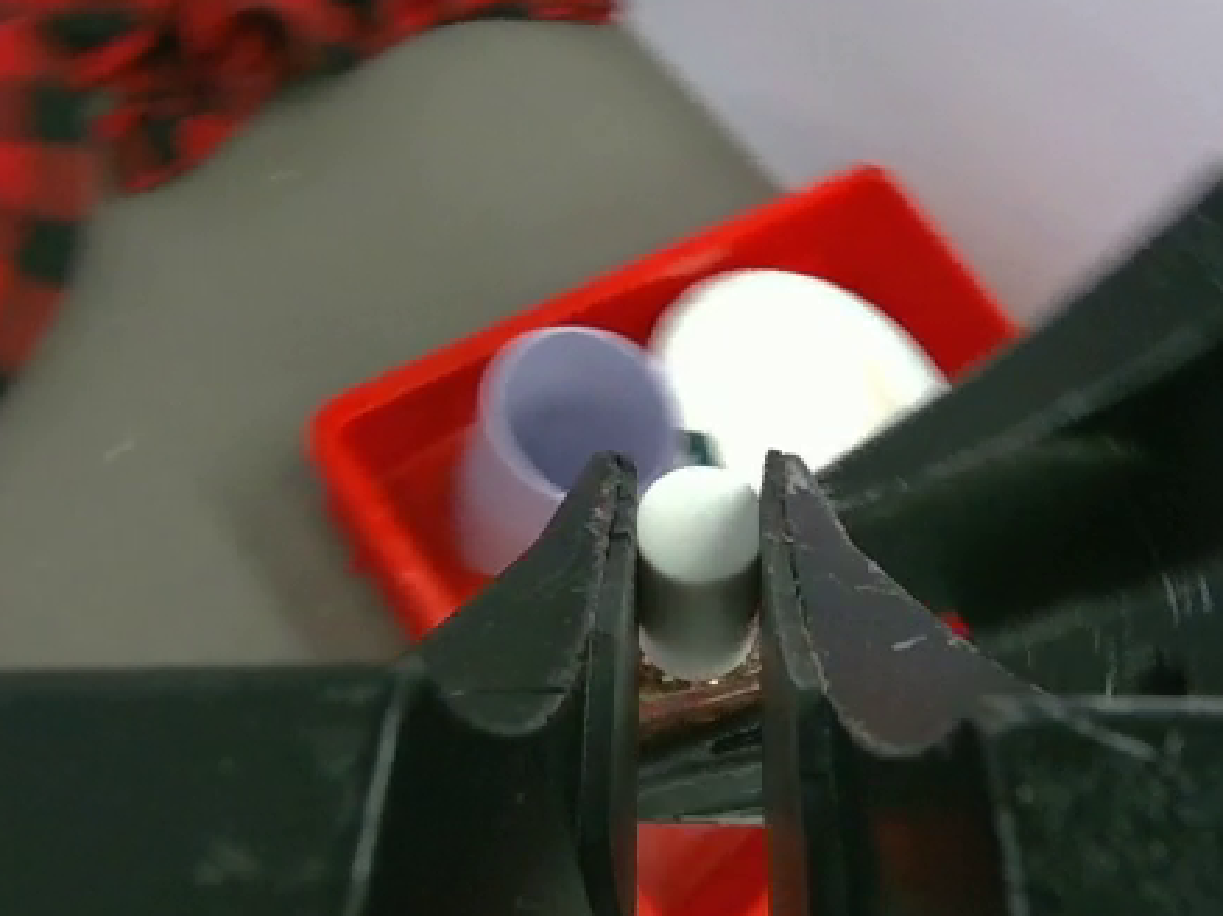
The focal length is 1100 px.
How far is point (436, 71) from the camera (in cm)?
71.9
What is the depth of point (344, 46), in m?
0.641
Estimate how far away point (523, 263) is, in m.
0.669
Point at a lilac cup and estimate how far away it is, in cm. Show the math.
Pixel: (568, 395)
Opposite edges: (456, 486), (655, 367)
Apparent size = √((655 - 456)² + (486 - 367)²) = 232 px
Actual size ≈ 10.6 cm
Depth = focal length × actual size / apparent size = 1100 × 10.6 / 232 = 50.3 cm
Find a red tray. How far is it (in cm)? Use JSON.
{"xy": [855, 233], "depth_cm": 75.8}
